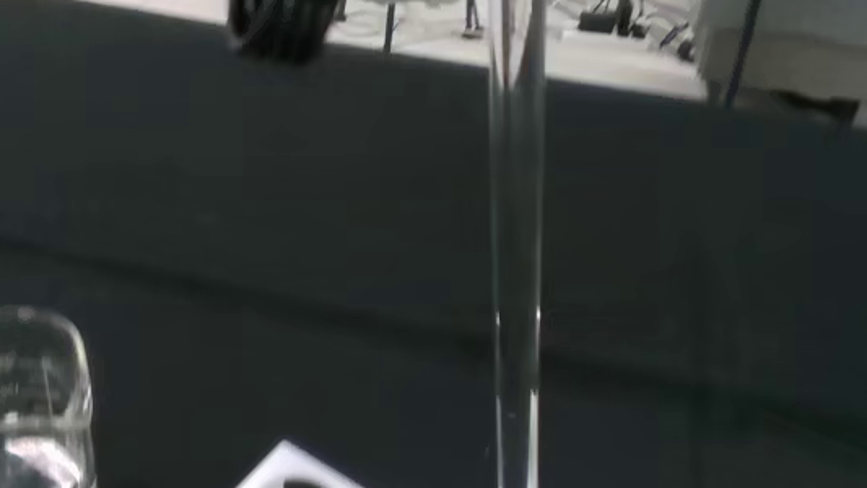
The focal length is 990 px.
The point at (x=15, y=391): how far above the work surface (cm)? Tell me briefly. Relative to the work surface, the height of the point at (x=15, y=391) is 6.0 cm.
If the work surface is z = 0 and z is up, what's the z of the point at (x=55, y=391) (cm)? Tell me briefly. The point at (x=55, y=391) is 6.1 cm above the work surface.
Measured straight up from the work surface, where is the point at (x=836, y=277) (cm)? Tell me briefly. Measured up from the work surface, the point at (x=836, y=277) is at 0.0 cm.
